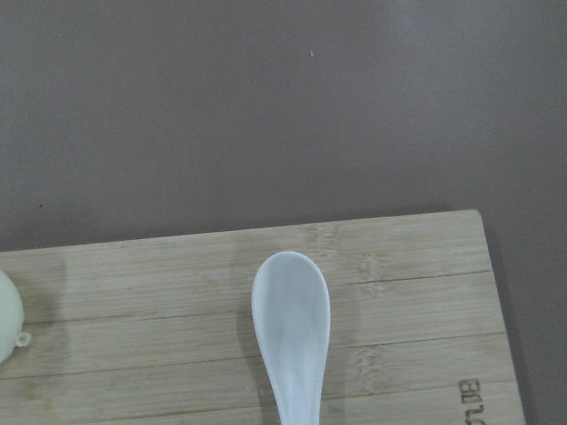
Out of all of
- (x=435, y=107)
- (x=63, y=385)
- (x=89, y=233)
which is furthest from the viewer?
(x=435, y=107)

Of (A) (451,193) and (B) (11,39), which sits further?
(B) (11,39)

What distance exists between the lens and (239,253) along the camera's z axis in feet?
0.701

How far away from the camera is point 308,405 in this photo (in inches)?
7.09

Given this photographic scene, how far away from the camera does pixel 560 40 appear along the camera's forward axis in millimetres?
263

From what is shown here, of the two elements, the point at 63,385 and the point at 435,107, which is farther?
the point at 435,107

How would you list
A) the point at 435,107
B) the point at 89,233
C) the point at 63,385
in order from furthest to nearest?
the point at 435,107, the point at 89,233, the point at 63,385

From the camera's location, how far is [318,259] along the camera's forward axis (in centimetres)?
21.3

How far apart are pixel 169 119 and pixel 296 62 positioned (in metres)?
0.086

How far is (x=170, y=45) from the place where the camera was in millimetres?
259

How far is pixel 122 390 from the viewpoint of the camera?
197 millimetres

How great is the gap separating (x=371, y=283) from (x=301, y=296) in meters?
0.041

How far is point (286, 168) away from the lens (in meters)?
0.241

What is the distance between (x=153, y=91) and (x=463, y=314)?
0.216 meters

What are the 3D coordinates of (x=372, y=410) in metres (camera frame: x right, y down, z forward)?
(0.042, 0.093, 0.196)

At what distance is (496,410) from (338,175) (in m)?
0.143

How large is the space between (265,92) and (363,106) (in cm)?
6.1

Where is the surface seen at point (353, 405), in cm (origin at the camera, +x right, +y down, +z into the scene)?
(3.3, 9.1, 19.6)

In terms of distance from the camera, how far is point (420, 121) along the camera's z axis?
0.249 m

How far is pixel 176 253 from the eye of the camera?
0.213 m

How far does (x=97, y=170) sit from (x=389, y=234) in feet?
0.556

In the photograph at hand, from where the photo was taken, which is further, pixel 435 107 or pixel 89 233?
pixel 435 107

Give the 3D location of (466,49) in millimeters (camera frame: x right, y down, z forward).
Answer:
(116, -105, 261)
